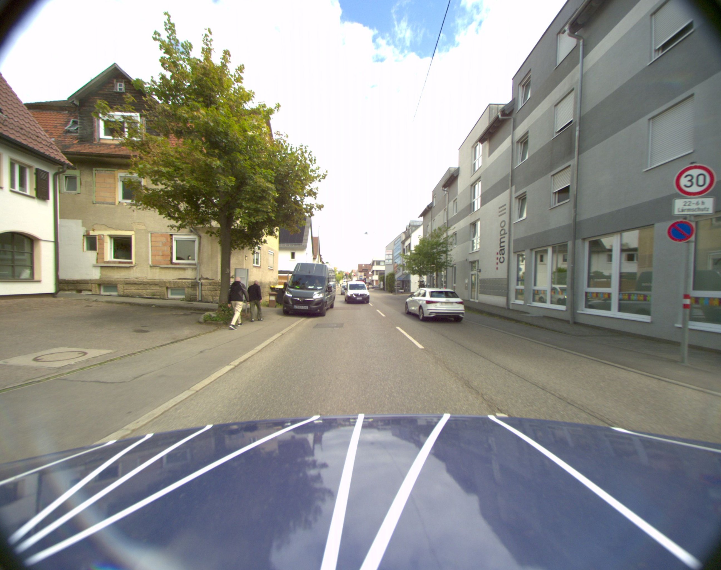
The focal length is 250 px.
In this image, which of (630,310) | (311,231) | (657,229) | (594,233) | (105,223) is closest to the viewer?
(657,229)

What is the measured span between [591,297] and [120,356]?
13.6 metres

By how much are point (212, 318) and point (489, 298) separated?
15.0 meters

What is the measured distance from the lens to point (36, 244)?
10046 millimetres

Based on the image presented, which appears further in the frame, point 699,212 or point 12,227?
point 12,227

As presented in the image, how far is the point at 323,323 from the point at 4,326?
9000mm

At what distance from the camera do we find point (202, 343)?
6.96 m

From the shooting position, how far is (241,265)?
15.0 meters

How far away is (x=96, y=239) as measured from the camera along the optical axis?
13528 mm

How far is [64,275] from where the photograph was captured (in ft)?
44.2

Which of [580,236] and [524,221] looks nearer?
[580,236]

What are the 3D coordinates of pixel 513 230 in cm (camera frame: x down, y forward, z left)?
(-303, 1333, -795)

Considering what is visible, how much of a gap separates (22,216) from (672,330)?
68.7ft

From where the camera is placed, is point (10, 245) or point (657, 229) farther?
point (10, 245)

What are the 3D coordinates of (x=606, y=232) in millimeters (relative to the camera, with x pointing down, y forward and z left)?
(-1746, 8068, -7789)

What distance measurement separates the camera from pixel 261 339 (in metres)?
7.60

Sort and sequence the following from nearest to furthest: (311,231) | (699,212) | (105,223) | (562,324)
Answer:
(699,212)
(562,324)
(105,223)
(311,231)

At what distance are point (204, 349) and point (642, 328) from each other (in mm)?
11735

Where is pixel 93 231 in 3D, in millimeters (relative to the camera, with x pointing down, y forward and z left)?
(-3013, 13562, 14381)

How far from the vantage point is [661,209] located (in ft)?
21.5

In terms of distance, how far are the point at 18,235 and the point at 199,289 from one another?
6.31 m

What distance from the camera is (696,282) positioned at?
6.10 metres

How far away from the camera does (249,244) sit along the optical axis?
11.5 metres
